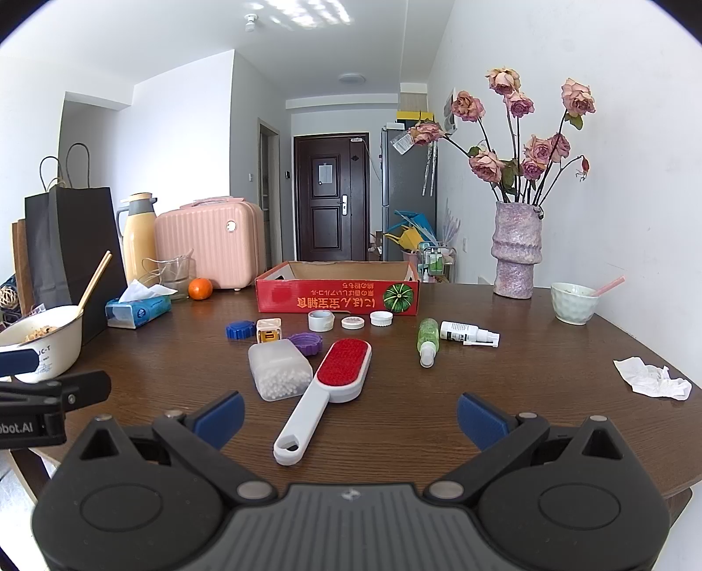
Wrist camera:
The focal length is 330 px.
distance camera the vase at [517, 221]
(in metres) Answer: around 0.689 m
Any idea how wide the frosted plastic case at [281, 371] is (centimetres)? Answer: around 6.7 cm
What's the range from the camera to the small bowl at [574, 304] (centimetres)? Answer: around 55.2 cm
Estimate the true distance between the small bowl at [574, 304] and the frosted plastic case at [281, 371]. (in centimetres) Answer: around 56.9 cm
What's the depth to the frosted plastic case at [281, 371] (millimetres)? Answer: around 362 mm
